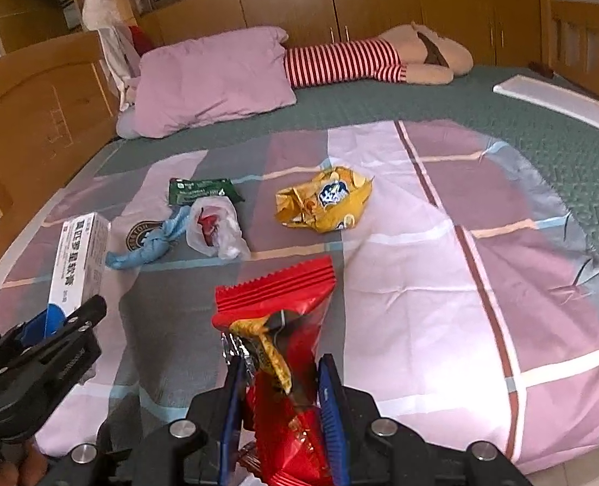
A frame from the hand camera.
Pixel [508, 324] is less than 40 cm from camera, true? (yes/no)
yes
